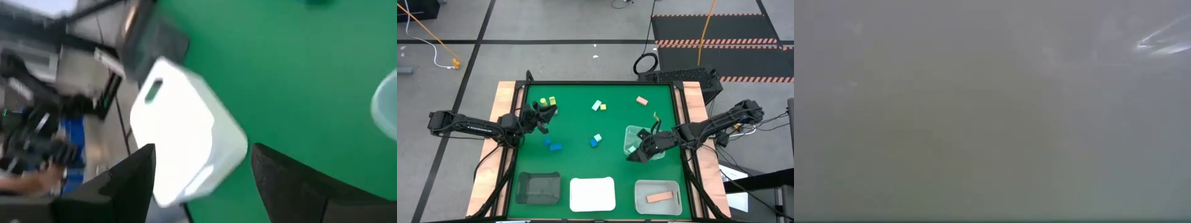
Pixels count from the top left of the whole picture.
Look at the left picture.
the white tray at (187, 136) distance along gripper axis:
25.5 cm
